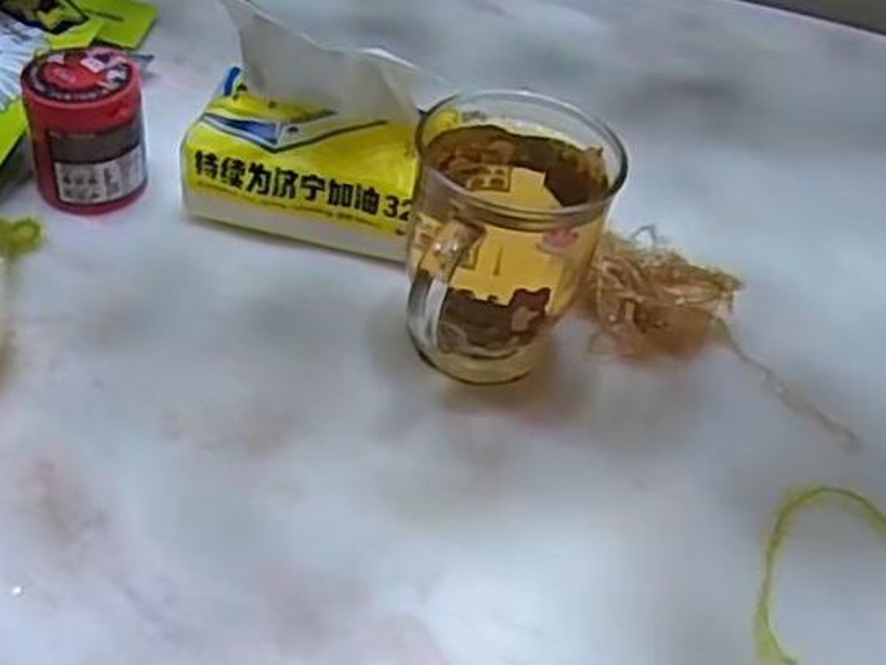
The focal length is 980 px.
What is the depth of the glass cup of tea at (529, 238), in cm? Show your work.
Edge pixels: (510, 90), (510, 382)
True span ≈ 14.1 cm
Span in pixels = 382 - 90 = 292 px
Depth = focal length × true span / span in pixels = 980 × 14.1 / 292 = 47.3 cm
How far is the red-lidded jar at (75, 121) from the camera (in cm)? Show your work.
Edge pixels: (83, 47), (83, 215)
True span ≈ 9.6 cm
Span in pixels = 215 - 47 = 168 px
Depth = focal length × true span / span in pixels = 980 × 9.6 / 168 = 56.0 cm
